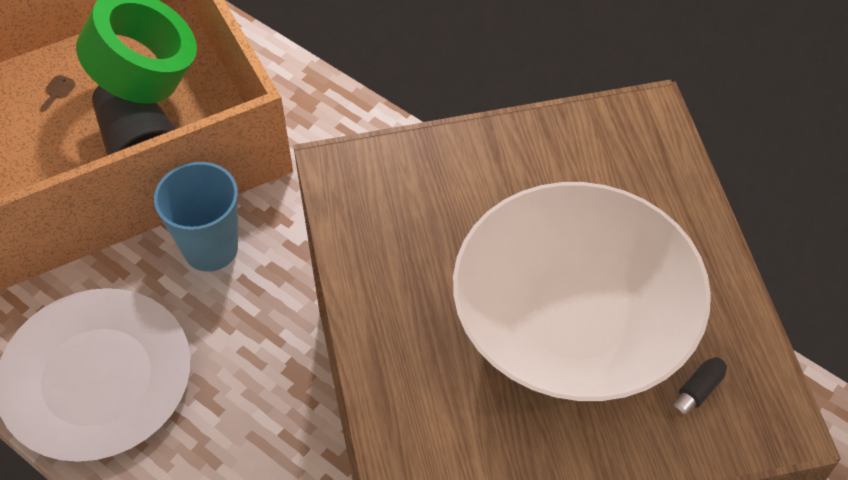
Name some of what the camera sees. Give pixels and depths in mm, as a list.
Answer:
- cup (200, 205): 1199 mm
- key (58, 90): 1323 mm

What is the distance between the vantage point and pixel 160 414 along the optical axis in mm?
1098

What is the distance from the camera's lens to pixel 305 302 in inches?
46.38

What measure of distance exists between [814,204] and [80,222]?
1.451 m

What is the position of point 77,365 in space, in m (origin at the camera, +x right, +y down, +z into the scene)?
(-0.326, 0.118, 1.137)

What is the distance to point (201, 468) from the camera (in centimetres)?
108.3

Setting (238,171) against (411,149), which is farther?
(238,171)

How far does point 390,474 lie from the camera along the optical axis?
31.44 inches

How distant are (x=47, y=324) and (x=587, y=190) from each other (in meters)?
0.564

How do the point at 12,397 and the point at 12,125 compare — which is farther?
the point at 12,125

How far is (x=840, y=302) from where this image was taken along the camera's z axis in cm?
206.6

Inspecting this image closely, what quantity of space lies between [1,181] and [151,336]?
26.2 cm

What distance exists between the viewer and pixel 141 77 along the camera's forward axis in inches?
46.98

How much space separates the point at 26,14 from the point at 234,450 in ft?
1.827

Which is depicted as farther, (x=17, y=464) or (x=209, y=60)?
(x=17, y=464)

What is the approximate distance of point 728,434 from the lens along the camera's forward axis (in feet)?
2.667

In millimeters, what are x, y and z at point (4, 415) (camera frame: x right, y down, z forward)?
(-381, 159, 1097)

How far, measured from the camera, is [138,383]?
1.126 meters
